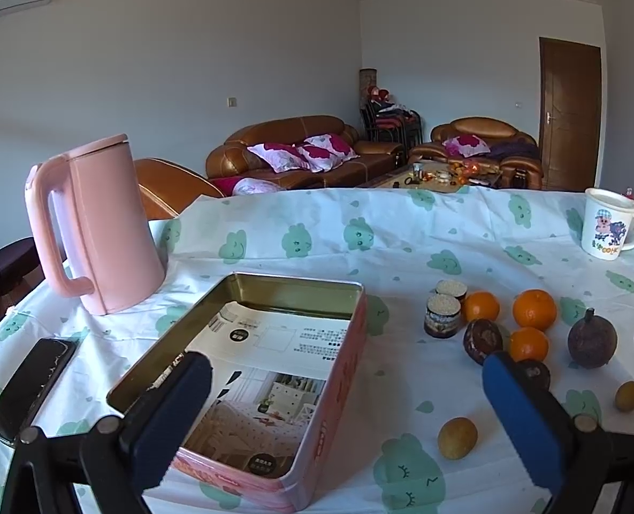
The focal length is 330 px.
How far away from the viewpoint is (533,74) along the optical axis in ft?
10.043

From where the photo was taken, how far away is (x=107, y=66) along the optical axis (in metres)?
1.725

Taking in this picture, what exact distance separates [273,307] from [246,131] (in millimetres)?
2773

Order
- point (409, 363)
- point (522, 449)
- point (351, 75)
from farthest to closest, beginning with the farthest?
1. point (351, 75)
2. point (409, 363)
3. point (522, 449)

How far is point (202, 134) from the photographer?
2593 mm

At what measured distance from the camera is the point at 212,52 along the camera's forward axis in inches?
95.36

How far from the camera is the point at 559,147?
3.264 m

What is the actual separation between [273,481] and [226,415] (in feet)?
0.337

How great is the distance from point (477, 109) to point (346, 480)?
15.110ft

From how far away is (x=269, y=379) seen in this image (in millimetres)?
258

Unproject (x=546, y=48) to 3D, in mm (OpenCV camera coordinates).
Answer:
(2887, -2754, 2802)

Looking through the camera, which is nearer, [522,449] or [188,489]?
[522,449]

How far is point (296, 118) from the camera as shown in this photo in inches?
127.71

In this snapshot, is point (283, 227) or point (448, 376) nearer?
point (448, 376)

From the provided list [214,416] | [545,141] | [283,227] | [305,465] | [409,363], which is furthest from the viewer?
[545,141]

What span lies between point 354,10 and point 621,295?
516.2 cm

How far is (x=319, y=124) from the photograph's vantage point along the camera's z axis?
343.7 centimetres

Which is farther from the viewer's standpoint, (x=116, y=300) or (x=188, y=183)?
(x=188, y=183)

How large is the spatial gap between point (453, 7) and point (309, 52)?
84.95 inches

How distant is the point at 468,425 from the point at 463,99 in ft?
15.041

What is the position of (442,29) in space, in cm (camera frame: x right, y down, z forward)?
(163.6, -316.3, 345.1)

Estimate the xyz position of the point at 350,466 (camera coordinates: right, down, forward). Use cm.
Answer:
(1.9, 13.6, 18.0)

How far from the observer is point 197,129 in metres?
2.542
